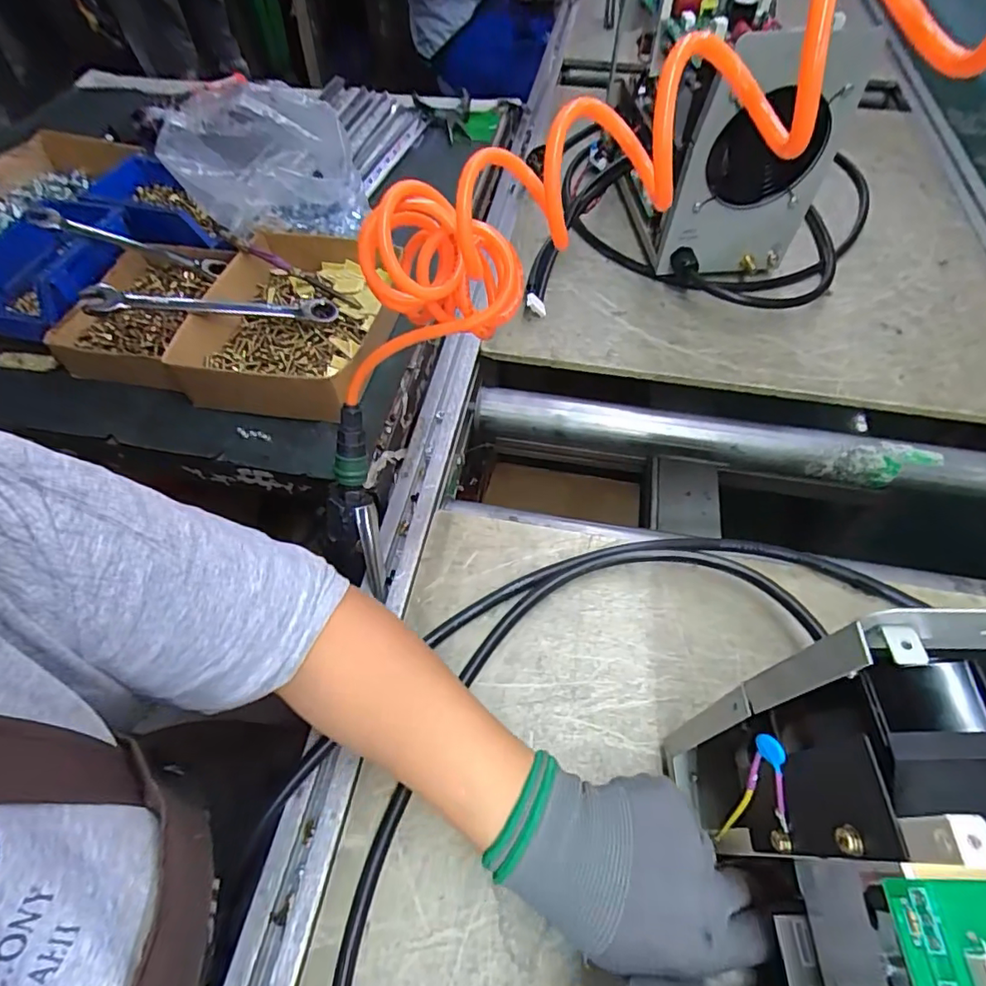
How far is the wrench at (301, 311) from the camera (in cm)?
52.5
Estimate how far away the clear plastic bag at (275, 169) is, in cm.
56.5
